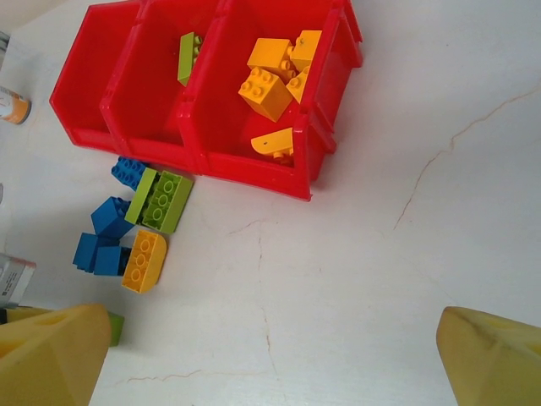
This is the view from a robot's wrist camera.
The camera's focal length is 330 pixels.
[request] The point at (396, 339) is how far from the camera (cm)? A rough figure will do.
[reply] 25
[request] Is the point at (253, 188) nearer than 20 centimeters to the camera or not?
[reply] No
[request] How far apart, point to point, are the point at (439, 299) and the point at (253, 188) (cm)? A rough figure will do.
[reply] 19
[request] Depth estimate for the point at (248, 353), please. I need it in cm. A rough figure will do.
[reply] 30
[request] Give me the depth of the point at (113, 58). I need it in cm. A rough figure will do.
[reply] 46
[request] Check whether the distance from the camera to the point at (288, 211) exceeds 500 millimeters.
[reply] No
